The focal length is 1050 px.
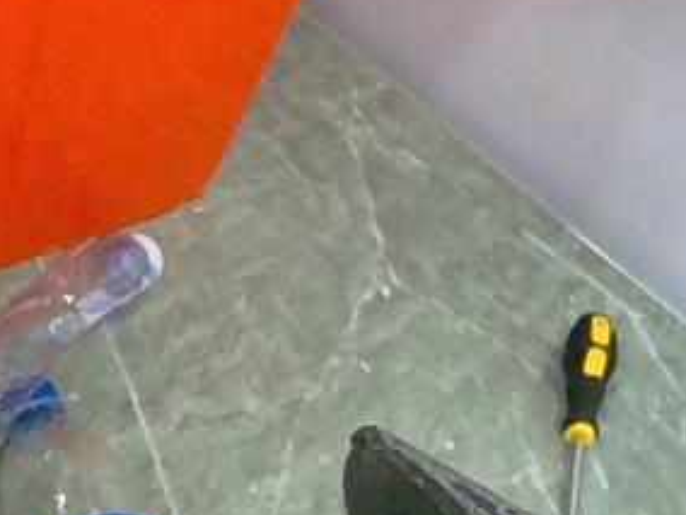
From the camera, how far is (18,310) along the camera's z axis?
518 mm

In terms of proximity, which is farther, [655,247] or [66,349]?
[655,247]

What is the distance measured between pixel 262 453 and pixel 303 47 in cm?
43.2

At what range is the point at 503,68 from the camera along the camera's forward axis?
2.986 feet

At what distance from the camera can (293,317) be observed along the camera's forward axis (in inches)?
26.07

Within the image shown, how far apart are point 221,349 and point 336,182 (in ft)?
0.68

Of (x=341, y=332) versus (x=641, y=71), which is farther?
(x=641, y=71)

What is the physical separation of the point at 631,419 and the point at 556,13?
32.5 cm

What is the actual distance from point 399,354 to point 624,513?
0.16 meters

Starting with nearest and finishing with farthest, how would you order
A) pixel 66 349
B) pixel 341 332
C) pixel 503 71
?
1. pixel 66 349
2. pixel 341 332
3. pixel 503 71

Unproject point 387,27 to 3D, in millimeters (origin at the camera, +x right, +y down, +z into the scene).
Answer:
(34, -201, 966)

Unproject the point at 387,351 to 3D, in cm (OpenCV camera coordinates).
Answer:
(2.5, 5.9, 67.3)

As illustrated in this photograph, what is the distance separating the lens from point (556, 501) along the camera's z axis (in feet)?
2.10

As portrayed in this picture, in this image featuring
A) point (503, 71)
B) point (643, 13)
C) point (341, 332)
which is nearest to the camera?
point (341, 332)

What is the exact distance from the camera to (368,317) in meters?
0.69

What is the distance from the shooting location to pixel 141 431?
55.3 cm

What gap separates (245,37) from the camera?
609 millimetres

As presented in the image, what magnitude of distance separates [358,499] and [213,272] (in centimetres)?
52.9

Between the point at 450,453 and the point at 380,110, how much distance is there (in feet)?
1.10

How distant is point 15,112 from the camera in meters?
0.51

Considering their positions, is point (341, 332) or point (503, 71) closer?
point (341, 332)

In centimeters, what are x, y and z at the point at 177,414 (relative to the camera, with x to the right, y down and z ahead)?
(-9.1, 8.7, 57.0)

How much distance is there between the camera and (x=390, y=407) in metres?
0.64
